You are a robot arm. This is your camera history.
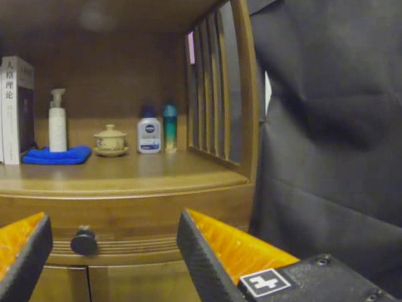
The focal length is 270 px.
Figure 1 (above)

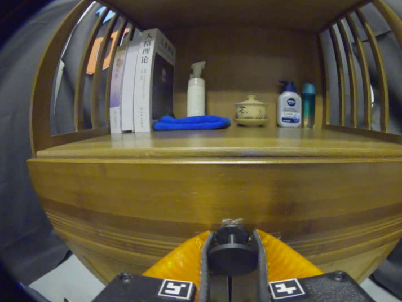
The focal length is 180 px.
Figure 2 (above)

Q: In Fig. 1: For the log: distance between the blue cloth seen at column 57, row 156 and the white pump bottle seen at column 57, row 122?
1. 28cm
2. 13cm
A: 2.
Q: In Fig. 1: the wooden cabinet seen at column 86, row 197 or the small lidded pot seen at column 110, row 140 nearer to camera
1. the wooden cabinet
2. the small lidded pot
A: 1.
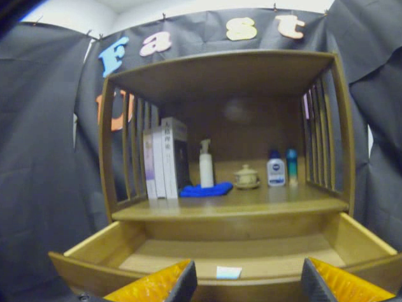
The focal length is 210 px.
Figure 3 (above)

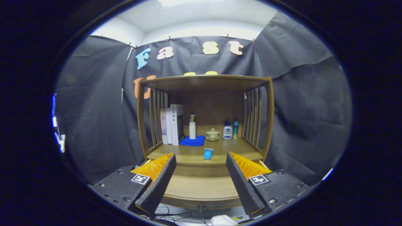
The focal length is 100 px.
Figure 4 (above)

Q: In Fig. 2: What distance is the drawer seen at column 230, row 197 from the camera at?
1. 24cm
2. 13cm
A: 2.
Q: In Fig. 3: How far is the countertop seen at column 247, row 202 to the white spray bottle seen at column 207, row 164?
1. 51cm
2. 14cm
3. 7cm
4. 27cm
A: 4.
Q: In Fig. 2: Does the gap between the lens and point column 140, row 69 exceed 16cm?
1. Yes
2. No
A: 1.
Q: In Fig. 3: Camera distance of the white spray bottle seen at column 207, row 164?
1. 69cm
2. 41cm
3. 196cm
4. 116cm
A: 1.
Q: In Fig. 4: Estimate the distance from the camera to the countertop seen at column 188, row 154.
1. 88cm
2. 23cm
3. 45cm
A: 3.
